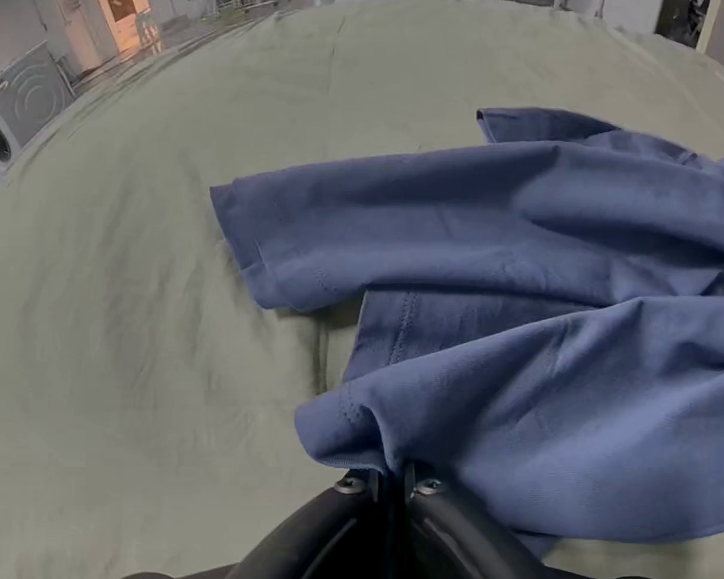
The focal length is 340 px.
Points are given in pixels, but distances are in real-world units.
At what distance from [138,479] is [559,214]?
0.731 feet

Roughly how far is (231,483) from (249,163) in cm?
20.0

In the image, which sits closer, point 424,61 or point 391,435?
point 391,435

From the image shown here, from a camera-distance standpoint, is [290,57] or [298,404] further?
[290,57]

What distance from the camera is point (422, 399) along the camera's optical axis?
10.0 cm

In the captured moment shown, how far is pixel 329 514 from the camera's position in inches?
2.83

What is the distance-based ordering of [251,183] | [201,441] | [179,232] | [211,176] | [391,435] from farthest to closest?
[211,176]
[179,232]
[251,183]
[201,441]
[391,435]

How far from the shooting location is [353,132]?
22.9 centimetres

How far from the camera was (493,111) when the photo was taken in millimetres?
199

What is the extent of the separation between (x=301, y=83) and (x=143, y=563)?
382 mm

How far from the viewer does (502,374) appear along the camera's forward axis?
0.10 m

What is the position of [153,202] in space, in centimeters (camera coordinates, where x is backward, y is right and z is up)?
(-21.9, -15.4, 6.6)

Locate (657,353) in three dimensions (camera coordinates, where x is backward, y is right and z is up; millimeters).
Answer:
(-98, 116, -23)

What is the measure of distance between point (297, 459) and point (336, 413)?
27 mm

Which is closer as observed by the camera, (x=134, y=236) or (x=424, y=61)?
(x=134, y=236)

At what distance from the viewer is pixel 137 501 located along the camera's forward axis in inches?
4.20

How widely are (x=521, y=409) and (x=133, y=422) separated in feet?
0.54

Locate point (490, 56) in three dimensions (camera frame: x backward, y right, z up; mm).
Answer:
(-317, 141, 273)

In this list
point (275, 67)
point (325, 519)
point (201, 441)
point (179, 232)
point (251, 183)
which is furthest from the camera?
point (275, 67)

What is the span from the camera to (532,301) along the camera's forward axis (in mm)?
129

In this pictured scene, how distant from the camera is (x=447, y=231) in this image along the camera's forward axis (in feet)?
0.47

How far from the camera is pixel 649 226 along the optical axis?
125 millimetres

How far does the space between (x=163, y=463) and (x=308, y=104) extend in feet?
0.91
